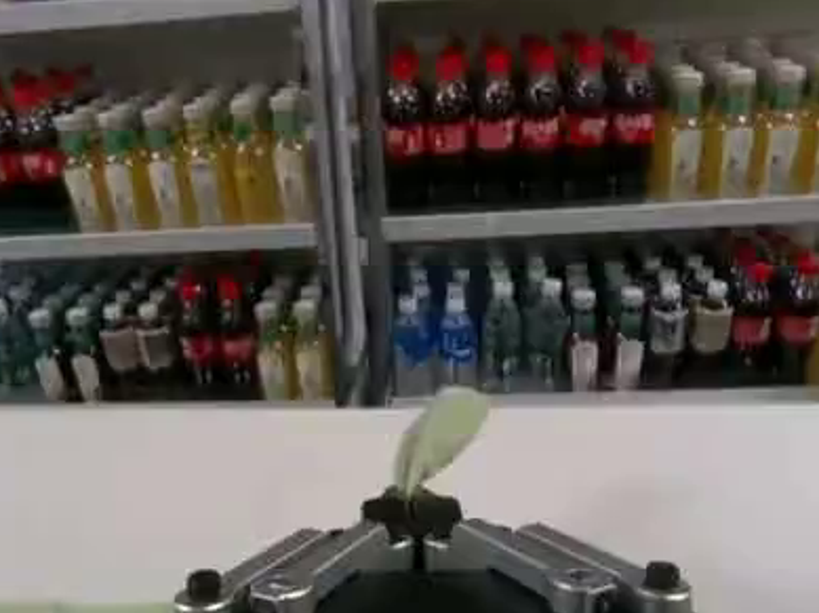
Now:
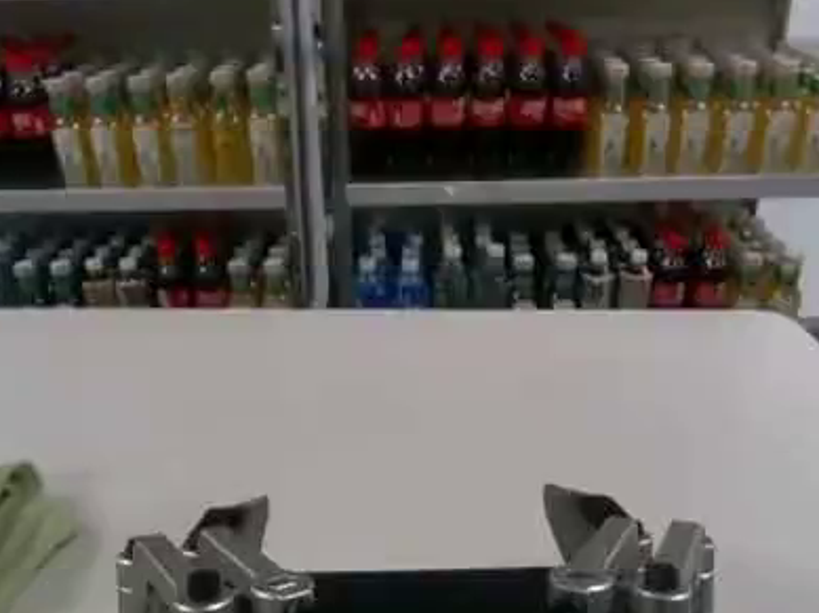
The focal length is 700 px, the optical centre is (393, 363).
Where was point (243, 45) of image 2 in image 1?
[267, 70]
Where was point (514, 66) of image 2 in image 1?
[570, 80]
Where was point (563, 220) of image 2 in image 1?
[625, 247]
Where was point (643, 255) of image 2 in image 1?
[721, 288]
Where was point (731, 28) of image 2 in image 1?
[814, 25]
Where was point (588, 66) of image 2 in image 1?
[655, 76]
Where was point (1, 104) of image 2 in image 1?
[9, 145]
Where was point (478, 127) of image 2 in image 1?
[530, 150]
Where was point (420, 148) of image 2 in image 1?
[464, 176]
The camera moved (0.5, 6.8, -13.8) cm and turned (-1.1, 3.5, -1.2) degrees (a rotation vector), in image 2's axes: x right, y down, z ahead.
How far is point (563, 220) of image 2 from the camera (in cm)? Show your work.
In image 1: (625, 247)
Lens distortion: small
With the camera's turn undone = (625, 247) rotated by (1.1, -3.5, 1.2) degrees = (582, 240)
Disparity in y = 240 - 220 = 20 px
Pixels from centre = 240 - 363 = -123 px
Depth = (focal length * move down - pixels from centre * move ahead) / disparity = (700 * 6.8 - (-123) * (-13.8)) / 20 = (4760 - 1697.4) / 20 = 3062.6 / 20 = 153.1 cm
